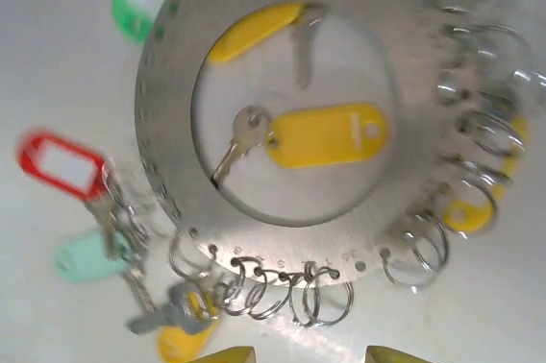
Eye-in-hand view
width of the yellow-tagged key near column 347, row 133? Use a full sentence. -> The yellow-tagged key near column 347, row 133 measures 0.9 inches across.
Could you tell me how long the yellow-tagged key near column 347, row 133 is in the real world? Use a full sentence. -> The real-world length of the yellow-tagged key near column 347, row 133 comes to approximately 1.9 inches.
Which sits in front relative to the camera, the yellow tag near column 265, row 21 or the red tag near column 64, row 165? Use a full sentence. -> Between the yellow tag near column 265, row 21 and the red tag near column 64, row 165, the one closer to the camera is the yellow tag.
